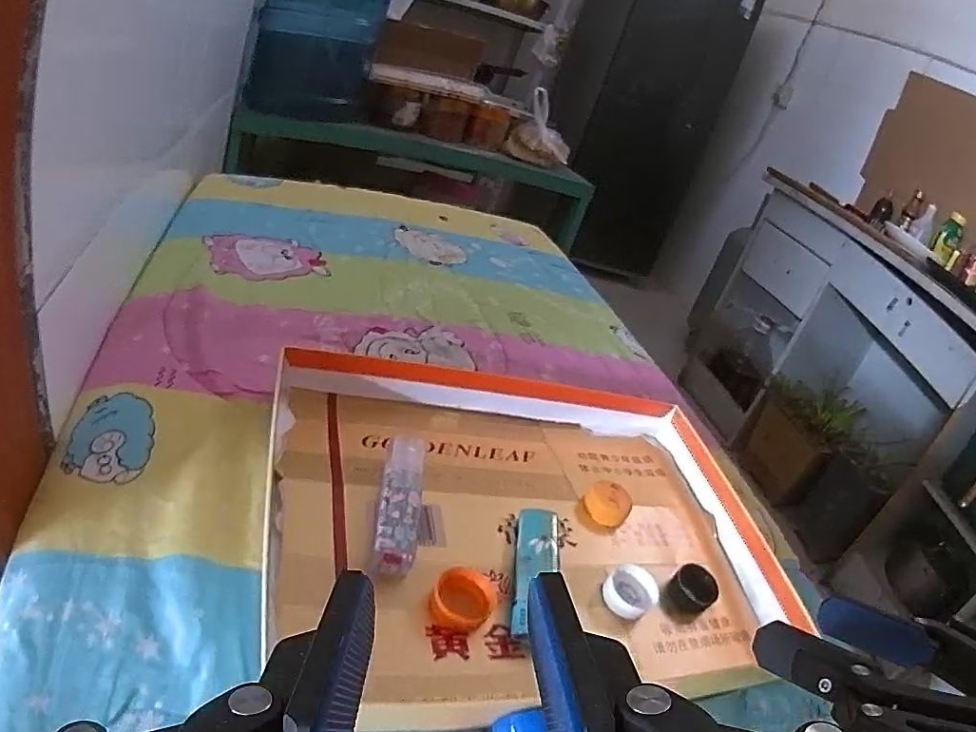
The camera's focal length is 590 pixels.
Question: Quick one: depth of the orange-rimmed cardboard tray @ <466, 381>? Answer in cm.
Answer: approximately 38.9 centimetres

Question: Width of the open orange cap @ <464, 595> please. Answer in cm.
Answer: approximately 3.2 centimetres

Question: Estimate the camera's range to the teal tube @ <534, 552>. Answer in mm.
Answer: approximately 299 millimetres

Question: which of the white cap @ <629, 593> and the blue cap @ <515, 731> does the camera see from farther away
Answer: the white cap

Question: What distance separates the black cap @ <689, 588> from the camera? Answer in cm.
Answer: approximately 31.6 centimetres

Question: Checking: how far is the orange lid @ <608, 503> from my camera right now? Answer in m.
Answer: approximately 0.345 metres

